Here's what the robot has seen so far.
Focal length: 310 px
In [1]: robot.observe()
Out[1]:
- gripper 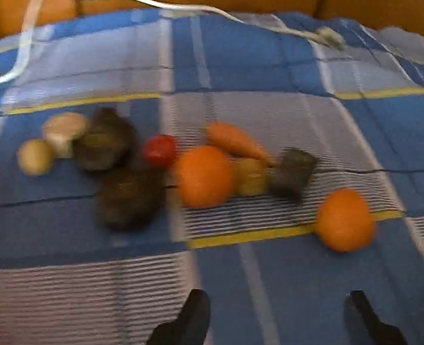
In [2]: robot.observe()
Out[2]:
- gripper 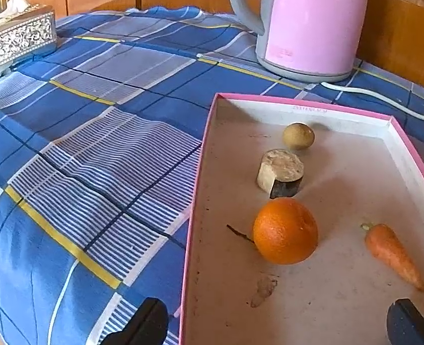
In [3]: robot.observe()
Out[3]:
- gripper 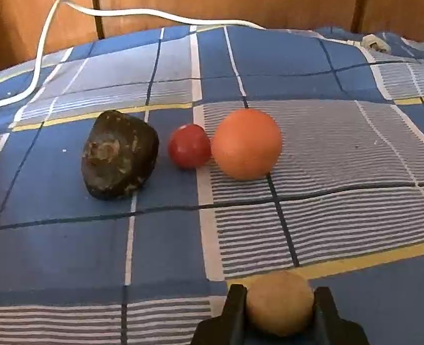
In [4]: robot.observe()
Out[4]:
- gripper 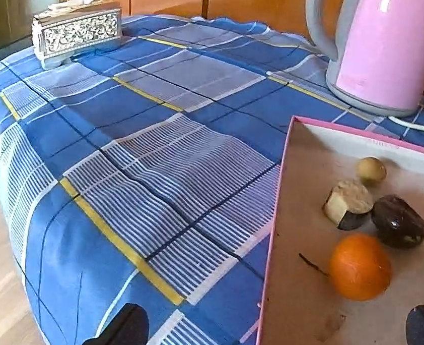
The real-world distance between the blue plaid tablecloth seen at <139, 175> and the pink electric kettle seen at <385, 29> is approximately 319 millimeters.
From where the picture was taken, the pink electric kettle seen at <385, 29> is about 302 millimeters away.
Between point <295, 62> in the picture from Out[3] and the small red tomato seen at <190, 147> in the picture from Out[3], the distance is 177 millimeters.
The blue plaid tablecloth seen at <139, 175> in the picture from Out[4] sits 258 millimeters from the camera.
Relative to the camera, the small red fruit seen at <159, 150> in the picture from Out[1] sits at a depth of 217 millimeters.
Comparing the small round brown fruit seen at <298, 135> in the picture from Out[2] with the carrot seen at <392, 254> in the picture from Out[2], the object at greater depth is the small round brown fruit.
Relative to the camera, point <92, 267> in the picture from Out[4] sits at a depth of 194 millimeters.
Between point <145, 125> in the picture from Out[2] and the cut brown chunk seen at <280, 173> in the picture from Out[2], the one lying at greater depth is point <145, 125> in the picture from Out[2].
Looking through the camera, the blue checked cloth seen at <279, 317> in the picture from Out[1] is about 157 millimeters away.
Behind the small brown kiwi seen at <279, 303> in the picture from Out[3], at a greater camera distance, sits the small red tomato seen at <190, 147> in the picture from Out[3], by 72 millimeters.
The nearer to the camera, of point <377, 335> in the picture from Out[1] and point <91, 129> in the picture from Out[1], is point <377, 335> in the picture from Out[1].
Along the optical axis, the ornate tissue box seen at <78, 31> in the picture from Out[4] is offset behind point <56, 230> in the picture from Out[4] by 270 millimeters.
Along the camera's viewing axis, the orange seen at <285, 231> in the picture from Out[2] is 164 millimeters out.
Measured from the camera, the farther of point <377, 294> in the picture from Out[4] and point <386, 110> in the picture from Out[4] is point <386, 110> in the picture from Out[4].
